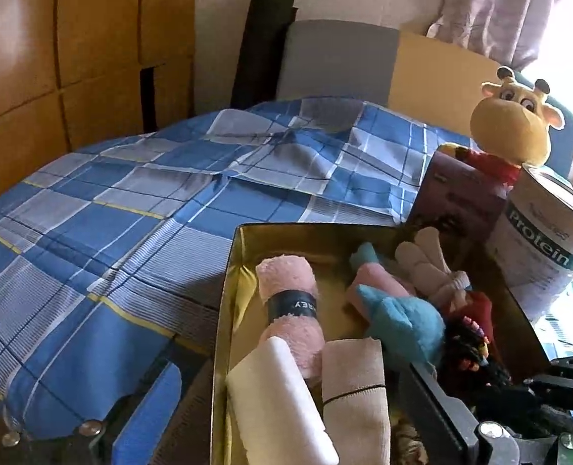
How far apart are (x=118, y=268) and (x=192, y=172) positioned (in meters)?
0.240

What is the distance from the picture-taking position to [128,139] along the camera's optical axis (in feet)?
2.299

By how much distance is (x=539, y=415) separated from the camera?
119 mm

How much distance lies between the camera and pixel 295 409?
0.523ft

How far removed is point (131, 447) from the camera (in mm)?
61

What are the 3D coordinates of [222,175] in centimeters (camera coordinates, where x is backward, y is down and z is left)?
(-49.1, -9.3, 10.3)

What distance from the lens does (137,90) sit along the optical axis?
98.0 centimetres

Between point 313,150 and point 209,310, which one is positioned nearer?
point 209,310

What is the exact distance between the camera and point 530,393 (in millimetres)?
131

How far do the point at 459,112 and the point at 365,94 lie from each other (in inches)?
12.51

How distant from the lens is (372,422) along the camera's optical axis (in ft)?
0.528

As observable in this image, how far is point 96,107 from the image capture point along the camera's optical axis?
0.816 meters

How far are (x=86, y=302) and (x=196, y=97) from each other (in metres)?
1.342

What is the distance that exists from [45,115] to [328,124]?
777mm

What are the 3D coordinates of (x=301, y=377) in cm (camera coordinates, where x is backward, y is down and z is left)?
(-18.2, 9.2, -1.0)

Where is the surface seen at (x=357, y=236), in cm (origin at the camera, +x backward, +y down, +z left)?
(-33.1, 0.4, -7.7)

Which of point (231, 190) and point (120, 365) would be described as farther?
point (231, 190)

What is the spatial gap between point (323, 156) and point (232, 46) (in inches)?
38.54

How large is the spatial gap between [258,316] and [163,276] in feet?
0.388

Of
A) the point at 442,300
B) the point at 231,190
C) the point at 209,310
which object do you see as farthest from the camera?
the point at 231,190

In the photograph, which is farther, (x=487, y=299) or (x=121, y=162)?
(x=121, y=162)

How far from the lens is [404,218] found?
0.431m

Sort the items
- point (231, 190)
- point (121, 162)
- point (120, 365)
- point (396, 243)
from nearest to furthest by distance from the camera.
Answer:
point (120, 365)
point (396, 243)
point (231, 190)
point (121, 162)
